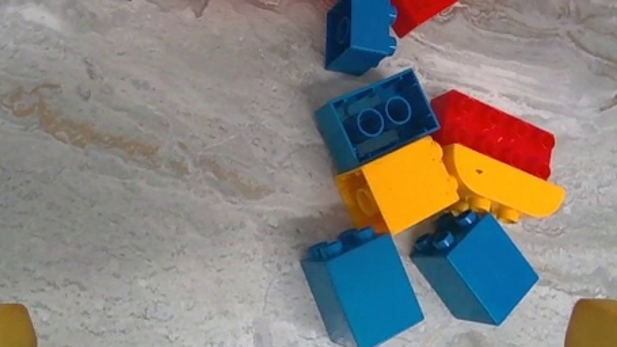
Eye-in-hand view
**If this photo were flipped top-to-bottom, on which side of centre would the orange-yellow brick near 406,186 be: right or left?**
Right

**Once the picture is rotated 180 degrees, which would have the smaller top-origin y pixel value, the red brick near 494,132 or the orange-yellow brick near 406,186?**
The orange-yellow brick

